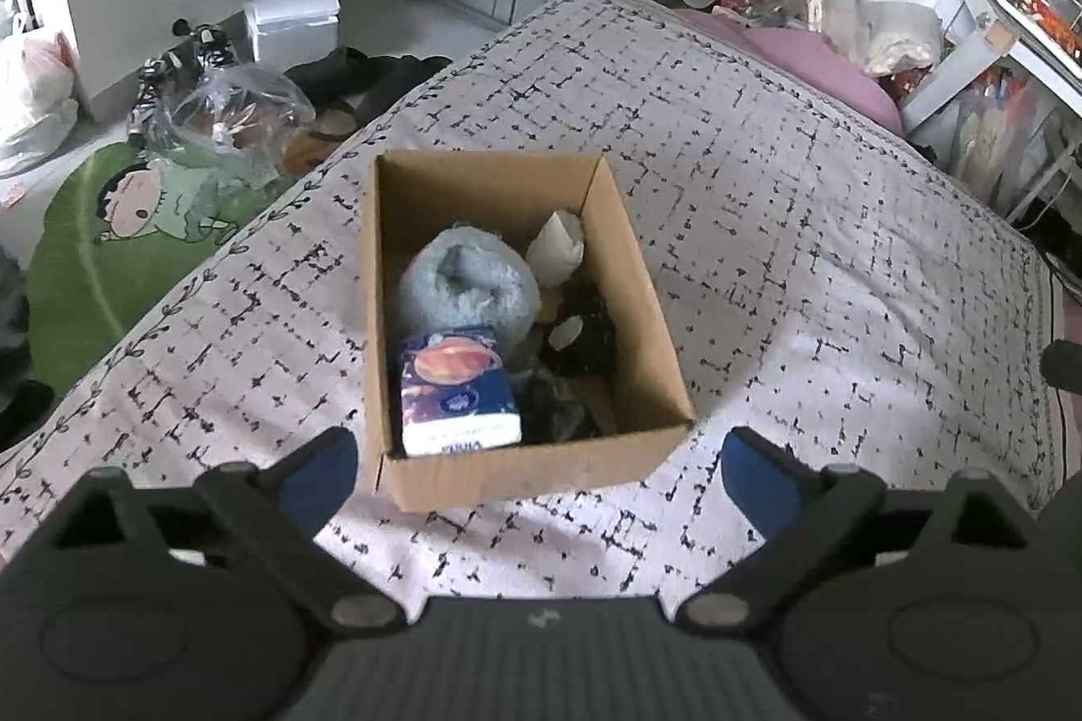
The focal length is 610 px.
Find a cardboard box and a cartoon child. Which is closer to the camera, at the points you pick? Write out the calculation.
Cardboard box: at (506, 194), depth: about 40.8 cm
Cartoon child: at (164, 197), depth: about 95.1 cm
Comparison: 40.8 < 95.1
Answer: cardboard box
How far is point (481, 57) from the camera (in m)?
0.592
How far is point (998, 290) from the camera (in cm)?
55.8
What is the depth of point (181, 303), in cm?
36.5
